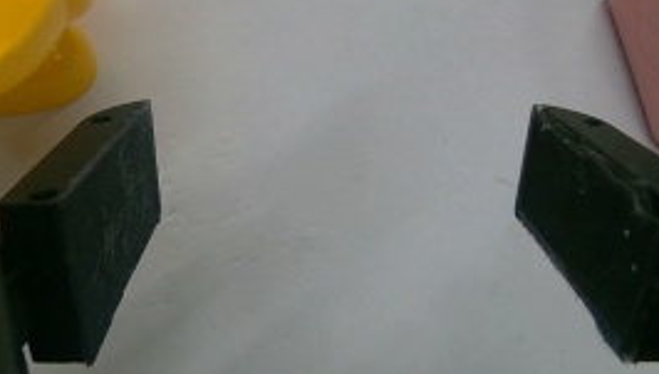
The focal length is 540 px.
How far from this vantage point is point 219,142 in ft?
0.529

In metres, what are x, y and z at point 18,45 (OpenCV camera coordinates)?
(-0.063, -0.028, 0.103)

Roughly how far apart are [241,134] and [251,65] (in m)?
0.026

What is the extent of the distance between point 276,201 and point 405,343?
0.053 m

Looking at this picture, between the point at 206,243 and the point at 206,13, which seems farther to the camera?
the point at 206,13

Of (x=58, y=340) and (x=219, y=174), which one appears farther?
(x=219, y=174)

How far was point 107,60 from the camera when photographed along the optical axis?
0.534 ft

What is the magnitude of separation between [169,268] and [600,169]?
0.349ft

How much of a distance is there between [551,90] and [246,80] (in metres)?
0.111

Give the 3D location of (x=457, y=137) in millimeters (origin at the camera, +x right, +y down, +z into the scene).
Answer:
(42, -17, 182)

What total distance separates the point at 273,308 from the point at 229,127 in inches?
2.20

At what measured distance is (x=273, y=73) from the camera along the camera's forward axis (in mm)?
175

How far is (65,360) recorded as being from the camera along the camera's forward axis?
7.8 centimetres

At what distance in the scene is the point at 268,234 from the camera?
0.154m

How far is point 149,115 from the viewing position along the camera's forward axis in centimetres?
10.5

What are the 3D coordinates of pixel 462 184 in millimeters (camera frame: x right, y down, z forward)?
(42, -1, 175)

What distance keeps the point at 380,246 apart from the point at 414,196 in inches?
0.81

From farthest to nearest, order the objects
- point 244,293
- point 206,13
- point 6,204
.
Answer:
point 206,13
point 244,293
point 6,204

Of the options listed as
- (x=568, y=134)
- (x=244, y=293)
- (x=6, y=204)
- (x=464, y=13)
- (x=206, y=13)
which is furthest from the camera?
(x=464, y=13)

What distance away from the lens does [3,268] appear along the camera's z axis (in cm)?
7.2

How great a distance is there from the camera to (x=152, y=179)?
4.23 inches

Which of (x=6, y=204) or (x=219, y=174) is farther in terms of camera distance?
(x=219, y=174)

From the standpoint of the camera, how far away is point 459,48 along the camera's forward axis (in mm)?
196
